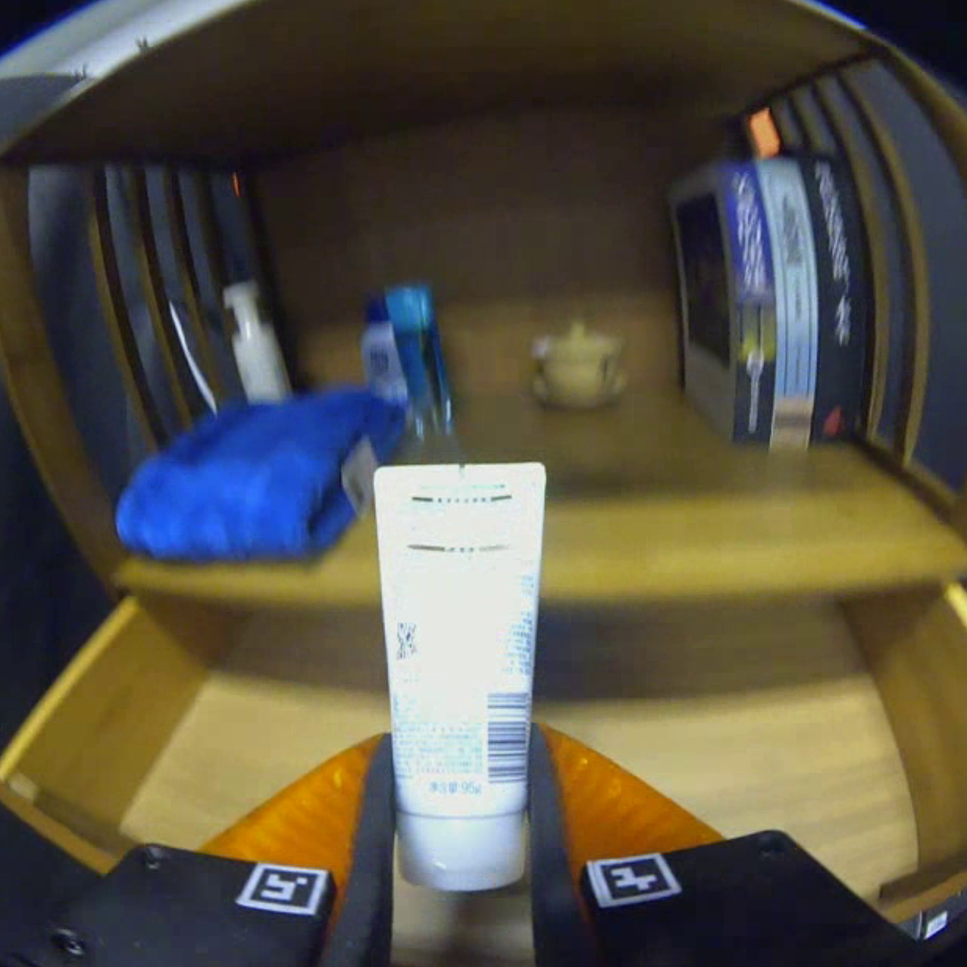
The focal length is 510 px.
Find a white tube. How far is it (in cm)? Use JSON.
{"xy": [460, 636], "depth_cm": 11.4}
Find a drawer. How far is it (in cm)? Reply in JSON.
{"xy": [104, 714], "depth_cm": 26.7}
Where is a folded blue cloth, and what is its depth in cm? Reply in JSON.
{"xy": [251, 476], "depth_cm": 30.8}
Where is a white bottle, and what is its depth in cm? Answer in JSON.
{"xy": [255, 341], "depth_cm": 42.4}
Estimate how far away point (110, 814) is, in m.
0.25
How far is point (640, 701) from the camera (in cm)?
29.6
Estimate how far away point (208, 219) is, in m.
0.35
